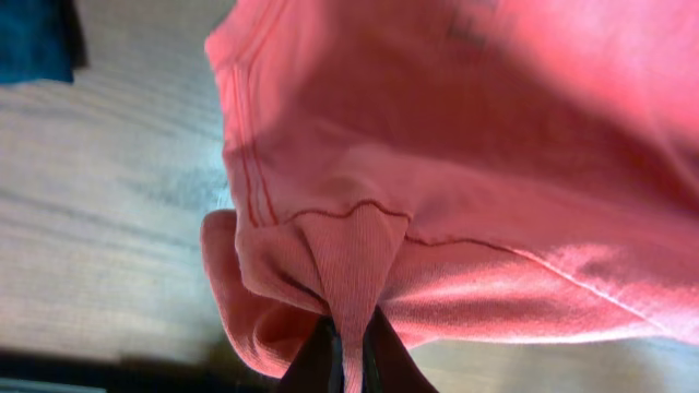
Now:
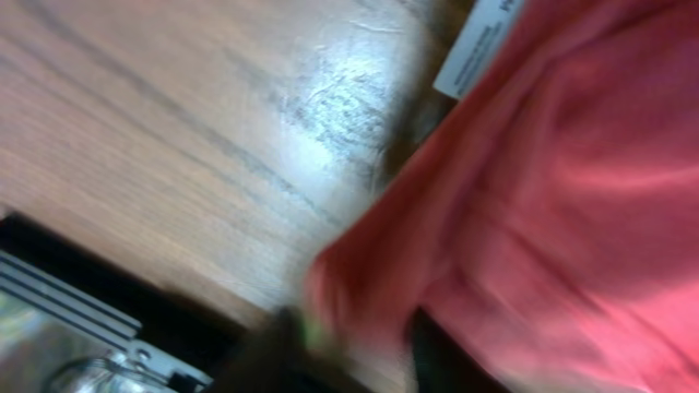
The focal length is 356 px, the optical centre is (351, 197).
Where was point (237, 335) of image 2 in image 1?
[185, 374]
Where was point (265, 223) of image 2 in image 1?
[173, 271]
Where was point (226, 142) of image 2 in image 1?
[133, 227]
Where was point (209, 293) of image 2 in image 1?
[153, 345]
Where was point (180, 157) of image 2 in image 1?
[106, 248]
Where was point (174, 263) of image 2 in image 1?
[120, 331]
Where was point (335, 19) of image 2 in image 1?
[169, 146]
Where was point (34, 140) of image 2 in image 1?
out of view
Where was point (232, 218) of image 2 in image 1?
[151, 277]
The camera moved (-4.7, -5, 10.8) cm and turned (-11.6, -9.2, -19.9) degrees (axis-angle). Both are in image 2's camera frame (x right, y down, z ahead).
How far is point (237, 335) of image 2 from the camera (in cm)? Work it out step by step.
Same point in image 1: (185, 374)
Lens distortion: small
Corrected for the turn = (185, 374) rotated by (11.6, 9.2, 19.9) degrees = (225, 236)
Disparity in y = 236 − 335 = -99 px
Pixels from centre = 236 − 197 = 39 px
Depth = (focal length × move down − pixels from centre × move ahead) / disparity = (356 × (-5) − 39 × 10.8) / (-99) = (-1780 − 421.2) / (-99) = -2201.2 / (-99) = 22.2 cm
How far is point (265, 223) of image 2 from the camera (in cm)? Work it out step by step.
Same point in image 1: (173, 271)
Lens distortion: small
Corrected for the turn = (173, 271) rotated by (11.6, 9.2, 19.9) degrees = (238, 146)
Disparity in y = 146 − 223 = -77 px
Pixels from centre = 146 − 197 = -51 px
Depth = (focal length × move down − pixels from centre × move ahead) / disparity = (356 × (-5) − (-51) × 10.8) / (-77) = (-1780 − (-550.8)) / (-77) = -1229.2 / (-77) = 16.0 cm
